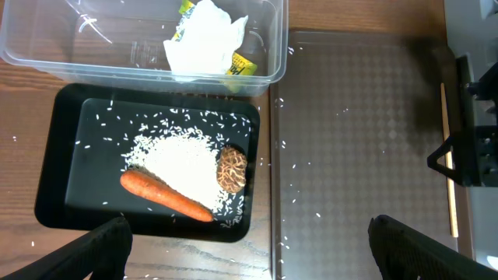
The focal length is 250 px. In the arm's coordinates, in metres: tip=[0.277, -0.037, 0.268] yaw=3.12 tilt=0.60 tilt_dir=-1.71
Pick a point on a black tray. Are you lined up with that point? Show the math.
Black tray: pixel (82, 171)
Going straight down, the gripper lands at: (233, 189)
Error right in the picture ≈ -0.216 m
Error up in the picture ≈ 0.021 m
Picture right, in the arm's axes = (cos(yaw), sin(yaw)) = (cos(3.12), sin(3.12)) = (-1.000, 0.022)
Picture up, in the arm's axes = (-sin(yaw), cos(yaw)) = (-0.022, -1.000)
Move = error right × picture right + error up × picture up = -0.216 × (-1.000, 0.022) + 0.021 × (-0.022, -1.000) = (0.216, -0.026) m
New position = tip + move = (0.277, -0.037) + (0.216, -0.026) = (0.493, -0.063) m
Distance to move = √(0.216² + (-0.026)²) = 0.218 m
Lined up (within 0.02 m)? 0.218 ≥ 0.02, so no
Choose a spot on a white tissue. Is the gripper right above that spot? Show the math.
White tissue: pixel (199, 54)
Going straight down, the gripper lands at: (233, 189)
Error right in the picture ≈ -0.052 m
Error up in the picture ≈ 0.181 m
Picture right, in the arm's axes = (cos(yaw), sin(yaw)) = (cos(3.12), sin(3.12)) = (-1.000, 0.022)
Picture up, in the arm's axes = (-sin(yaw), cos(yaw)) = (-0.022, -1.000)
Move = error right × picture right + error up × picture up = -0.052 × (-1.000, 0.022) + 0.181 × (-0.022, -1.000) = (0.048, -0.182) m
New position = tip + move = (0.277, -0.037) + (0.048, -0.182) = (0.325, -0.219) m
Distance to move = √(0.048² + (-0.182)²) = 0.188 m
Lined up (within 0.02 m)? 0.188 ≥ 0.02, so no
